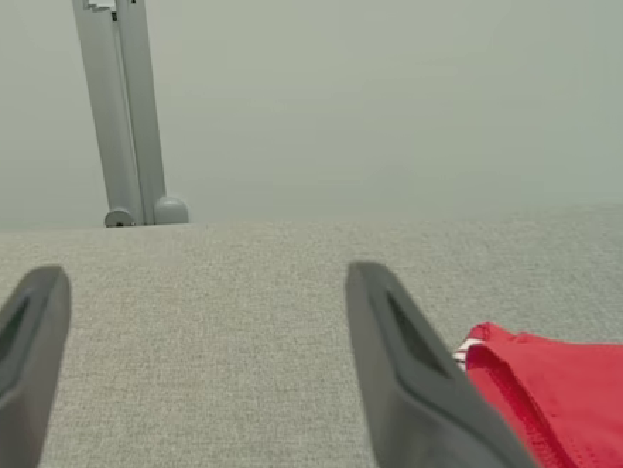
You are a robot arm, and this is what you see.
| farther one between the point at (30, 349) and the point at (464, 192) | point at (464, 192) |
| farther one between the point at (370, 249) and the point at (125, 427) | point at (370, 249) |
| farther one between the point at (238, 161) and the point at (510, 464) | point at (238, 161) |
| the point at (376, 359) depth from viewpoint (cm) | 9.6 |
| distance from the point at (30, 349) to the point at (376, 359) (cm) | 4.6 |
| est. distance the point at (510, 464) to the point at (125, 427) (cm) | 25.9 |
